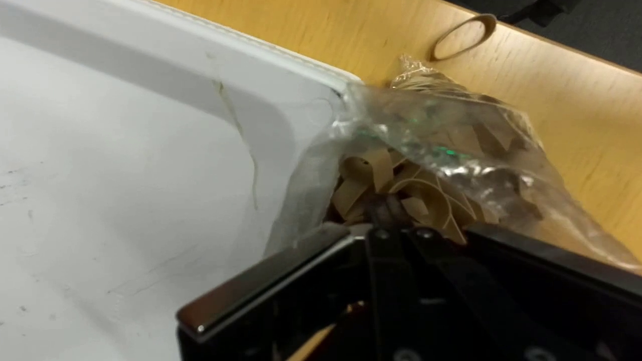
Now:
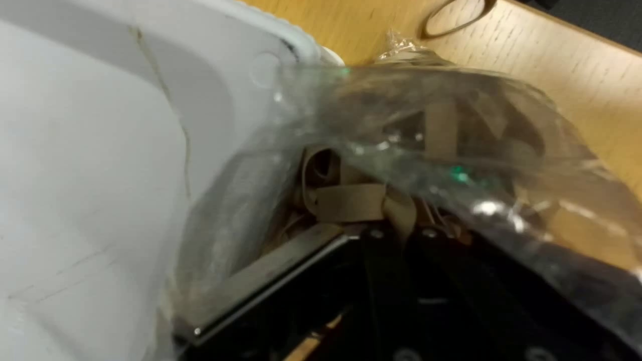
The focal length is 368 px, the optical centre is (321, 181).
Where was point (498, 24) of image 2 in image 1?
[497, 46]
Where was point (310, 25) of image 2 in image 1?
[333, 52]
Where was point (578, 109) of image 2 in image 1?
[570, 118]
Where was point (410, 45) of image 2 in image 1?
[421, 67]
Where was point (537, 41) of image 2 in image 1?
[533, 60]
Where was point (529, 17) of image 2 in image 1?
[525, 40]
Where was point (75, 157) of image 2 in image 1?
[166, 180]
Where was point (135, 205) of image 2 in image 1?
[213, 217]
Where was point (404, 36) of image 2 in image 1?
[415, 60]
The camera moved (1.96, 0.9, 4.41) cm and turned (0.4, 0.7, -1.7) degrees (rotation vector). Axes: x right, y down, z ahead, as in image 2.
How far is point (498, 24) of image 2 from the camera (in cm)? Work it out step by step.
In image 1: (497, 46)
Lens distortion: small
With the camera's turn undone = (497, 46) rotated by (-0.4, -0.7, 1.7) degrees = (495, 55)
Parallax in y = 55 - 24 = 31 px
Pixels from centre = 55 - 181 = -126 px
Depth = (focal length * move down - pixels from centre * move ahead) / parallax = (368 * 0.9 - (-126) * 4.41) / 31 = (331.2 - (-555.66)) / 31 = 886.86 / 31 = 28.6 cm
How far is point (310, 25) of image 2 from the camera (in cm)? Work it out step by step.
In image 1: (333, 52)
Lens distortion: small
With the camera's turn undone = (333, 52) rotated by (-0.4, -0.7, 1.7) degrees = (332, 55)
Parallax in y = 55 - 25 = 30 px
Pixels from centre = 55 - 181 = -126 px
Depth = (focal length * move down - pixels from centre * move ahead) / parallax = (368 * 0.9 - (-126) * 4.41) / 30 = (331.2 - (-555.66)) / 30 = 886.86 / 30 = 29.6 cm
